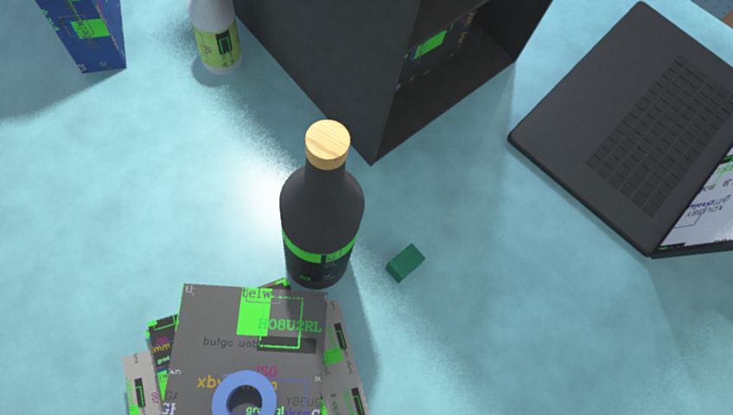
Of the laptop at [643, 137] and the block at [404, 263], the shallower in depth is the block.
Of the spot at [569, 211] and the bottle at [321, 209], the shallower in depth is the bottle at [321, 209].
Of the spot at [686, 103] and the spot at [178, 214], the shallower in depth is the spot at [178, 214].
Of the spot at [648, 146] and the spot at [221, 302], the shallower in depth is the spot at [221, 302].
Of the spot at [588, 60] and the spot at [251, 385], the shallower in depth is the spot at [251, 385].
The Euclidean distance from the block at [404, 263] to the spot at [648, 146] measures 396 mm.
The straight-line distance between the bottle at [321, 209] and the laptop at [643, 137] is 540 mm.
